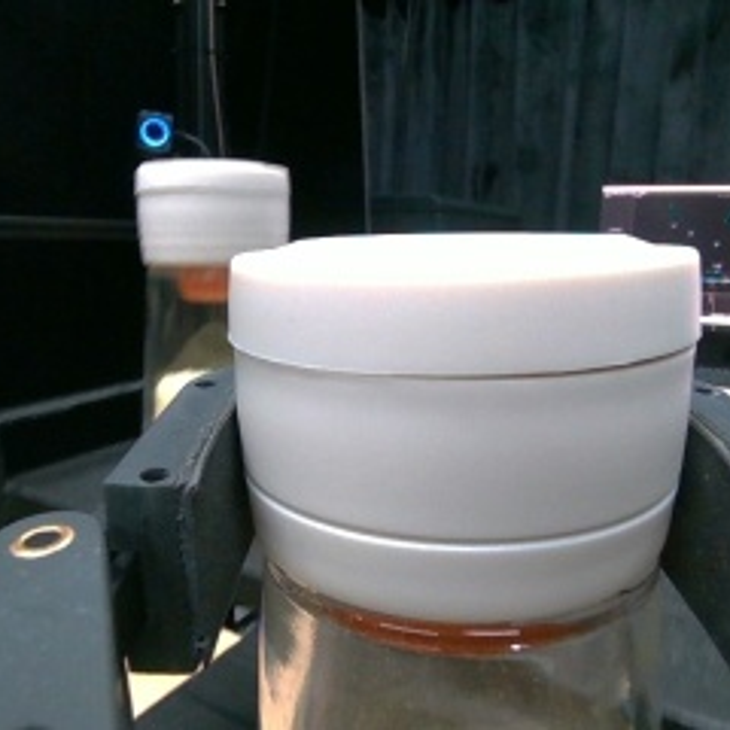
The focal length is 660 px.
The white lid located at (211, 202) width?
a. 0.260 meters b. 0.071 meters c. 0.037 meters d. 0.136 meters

c.

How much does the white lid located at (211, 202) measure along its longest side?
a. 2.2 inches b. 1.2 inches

a.

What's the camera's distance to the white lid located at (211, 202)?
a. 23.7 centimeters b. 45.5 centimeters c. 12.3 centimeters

a.

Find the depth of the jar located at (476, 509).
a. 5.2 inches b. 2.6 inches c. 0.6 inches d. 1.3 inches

b.

